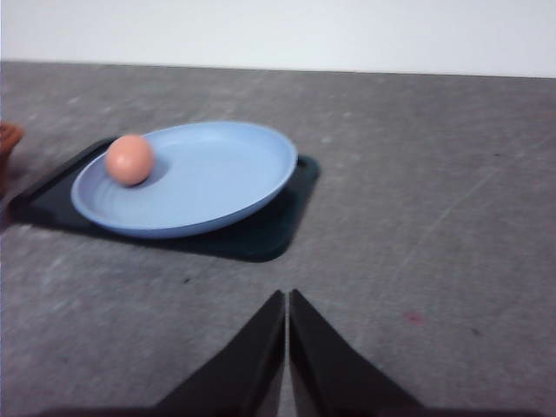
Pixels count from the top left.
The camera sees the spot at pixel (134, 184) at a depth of 38 cm.
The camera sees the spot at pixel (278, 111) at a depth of 56 cm.
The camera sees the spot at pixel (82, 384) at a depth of 22 cm.
